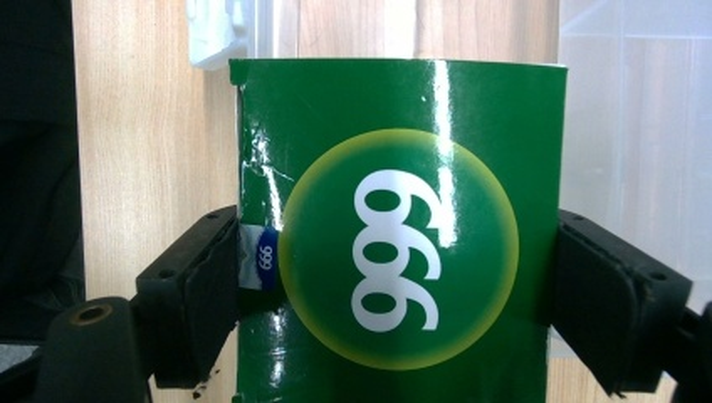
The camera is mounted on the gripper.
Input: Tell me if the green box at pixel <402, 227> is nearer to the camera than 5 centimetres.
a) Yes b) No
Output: b
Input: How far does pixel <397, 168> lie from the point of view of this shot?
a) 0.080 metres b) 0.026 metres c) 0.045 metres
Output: a
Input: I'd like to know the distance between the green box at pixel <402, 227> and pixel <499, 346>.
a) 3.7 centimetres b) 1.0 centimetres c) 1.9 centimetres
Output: a
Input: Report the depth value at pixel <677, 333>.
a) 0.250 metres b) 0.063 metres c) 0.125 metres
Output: b
